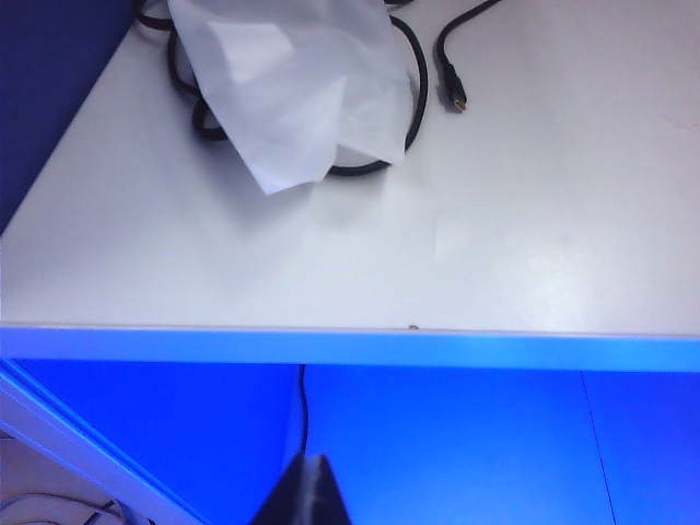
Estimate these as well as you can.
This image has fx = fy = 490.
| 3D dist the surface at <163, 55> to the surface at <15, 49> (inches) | 4 |
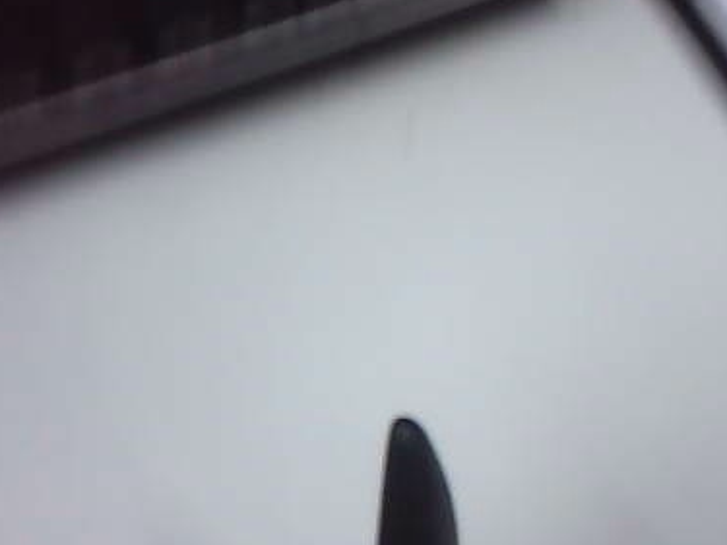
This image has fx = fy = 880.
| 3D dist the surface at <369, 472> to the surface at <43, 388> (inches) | 3 |
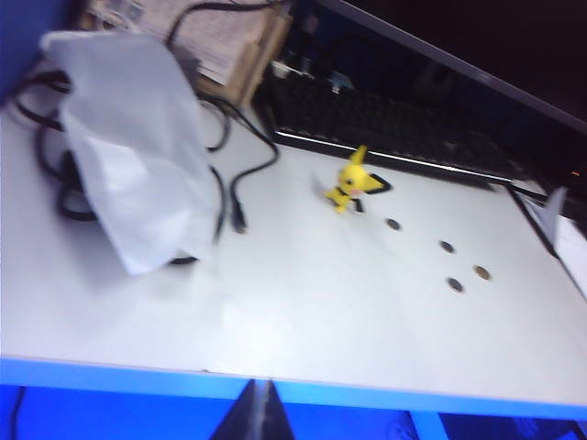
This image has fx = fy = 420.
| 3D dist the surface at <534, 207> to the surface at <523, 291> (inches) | 12 |
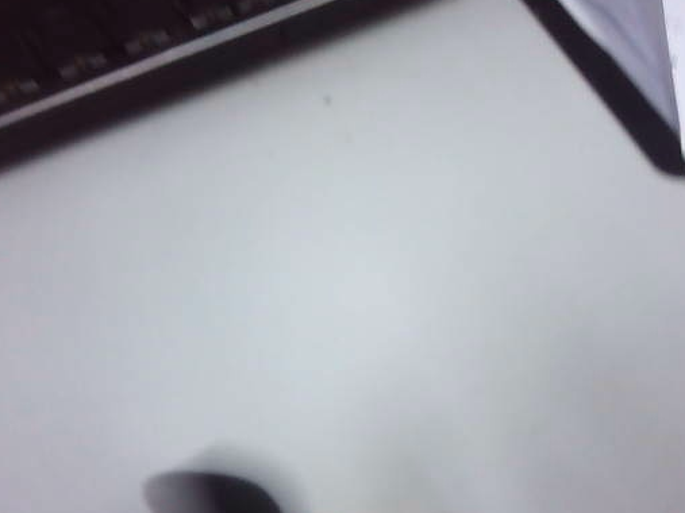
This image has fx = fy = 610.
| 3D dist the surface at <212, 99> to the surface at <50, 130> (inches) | 2 |
